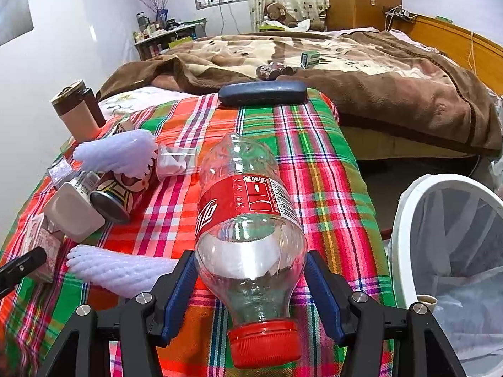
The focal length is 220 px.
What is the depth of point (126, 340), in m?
0.051
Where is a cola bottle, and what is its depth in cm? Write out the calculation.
Location: (247, 221)
Edges: (194, 248), (306, 254)
Size in pixels = sqrt((306 - 194)**2 + (254 - 248)**2) = 112 px
True size ~ 5.7 cm
Depth = focal length * true size / size in pixels = 220 * 5.7 / 112 = 11.2 cm
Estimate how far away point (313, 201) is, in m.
0.185
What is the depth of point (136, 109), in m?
0.569
